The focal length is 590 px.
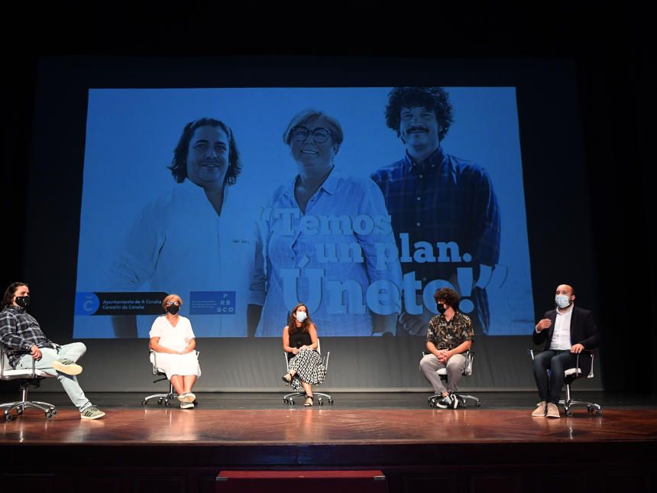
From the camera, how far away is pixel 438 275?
21.3 feet

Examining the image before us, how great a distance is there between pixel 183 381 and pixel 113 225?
7.55 feet

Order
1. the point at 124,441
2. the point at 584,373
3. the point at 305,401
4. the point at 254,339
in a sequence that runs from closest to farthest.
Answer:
the point at 124,441, the point at 584,373, the point at 305,401, the point at 254,339

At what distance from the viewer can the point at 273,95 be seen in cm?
689

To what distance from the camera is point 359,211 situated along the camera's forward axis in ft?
21.7

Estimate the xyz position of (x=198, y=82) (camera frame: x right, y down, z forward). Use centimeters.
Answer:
(-154, -194, 690)

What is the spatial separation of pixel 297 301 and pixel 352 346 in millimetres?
782

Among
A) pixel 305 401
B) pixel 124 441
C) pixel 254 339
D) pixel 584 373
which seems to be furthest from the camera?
pixel 254 339

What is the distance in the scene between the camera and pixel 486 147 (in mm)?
6798

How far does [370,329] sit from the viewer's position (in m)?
6.45

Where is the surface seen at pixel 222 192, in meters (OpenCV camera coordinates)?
(-1.20, -0.61, 6.65)

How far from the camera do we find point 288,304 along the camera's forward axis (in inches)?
254

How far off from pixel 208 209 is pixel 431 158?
8.57 ft

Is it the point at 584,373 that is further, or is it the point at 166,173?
the point at 166,173

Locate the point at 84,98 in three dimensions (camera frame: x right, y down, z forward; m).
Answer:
(-2.89, -1.75, 6.88)

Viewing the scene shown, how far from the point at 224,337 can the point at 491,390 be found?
2.96 meters

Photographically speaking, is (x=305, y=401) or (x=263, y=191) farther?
(x=263, y=191)

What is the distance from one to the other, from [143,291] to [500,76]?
4.82 m

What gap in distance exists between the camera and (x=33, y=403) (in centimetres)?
419

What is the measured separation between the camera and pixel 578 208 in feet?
22.3

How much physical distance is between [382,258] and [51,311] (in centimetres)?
375

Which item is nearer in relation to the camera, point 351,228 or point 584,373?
point 584,373

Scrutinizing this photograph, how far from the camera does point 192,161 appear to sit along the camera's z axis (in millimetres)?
6707
